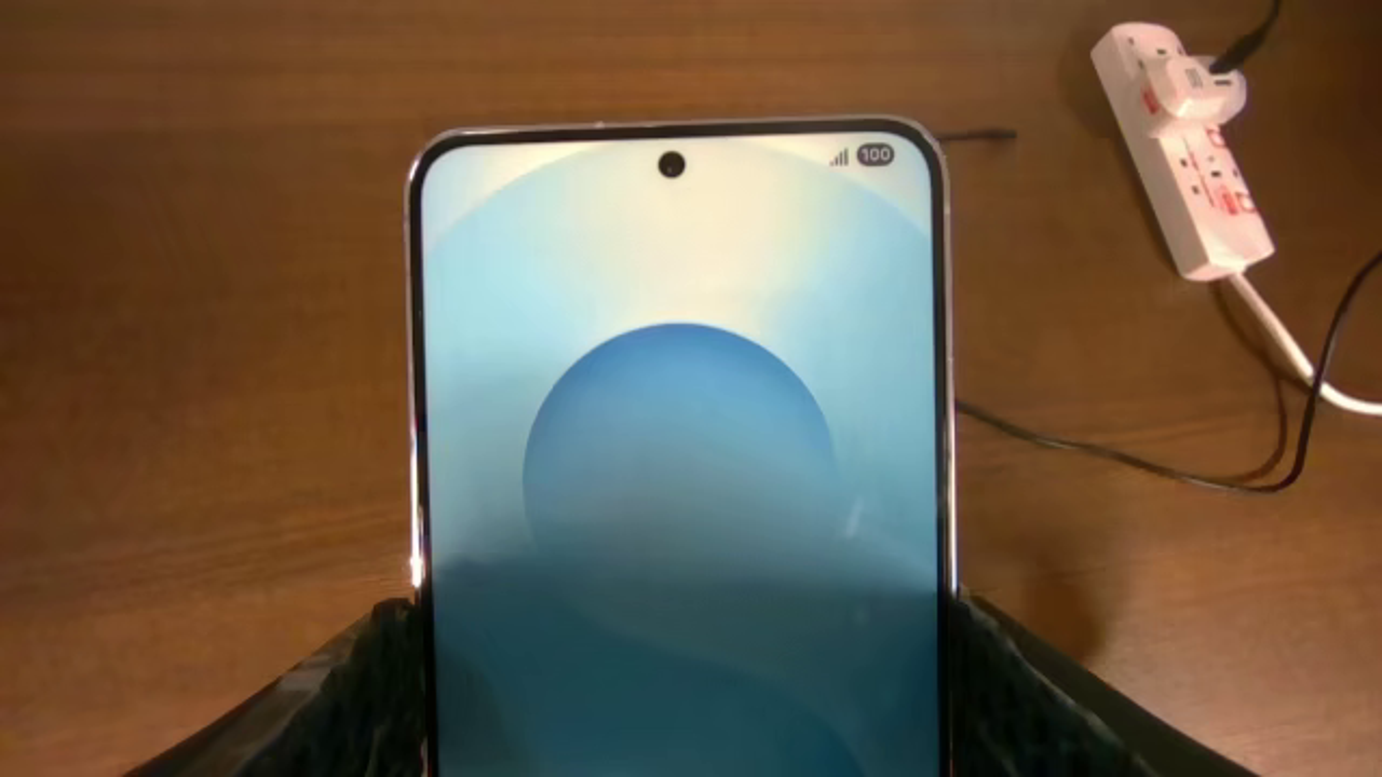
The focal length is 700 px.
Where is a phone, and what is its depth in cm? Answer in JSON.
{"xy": [679, 279], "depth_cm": 9.2}
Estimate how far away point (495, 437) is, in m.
0.092
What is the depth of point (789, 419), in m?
0.091
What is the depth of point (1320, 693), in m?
0.408
